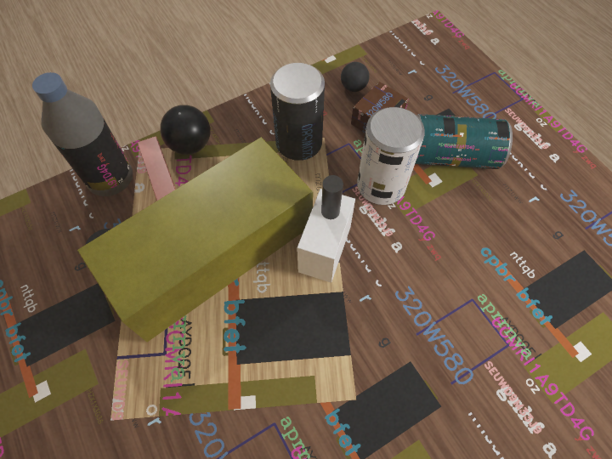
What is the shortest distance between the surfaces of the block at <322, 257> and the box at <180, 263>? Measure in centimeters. 0.4
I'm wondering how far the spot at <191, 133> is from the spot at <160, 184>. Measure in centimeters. 7.9
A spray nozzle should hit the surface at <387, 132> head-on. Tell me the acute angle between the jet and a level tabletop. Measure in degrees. 90
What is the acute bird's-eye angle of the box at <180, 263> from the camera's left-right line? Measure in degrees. 38
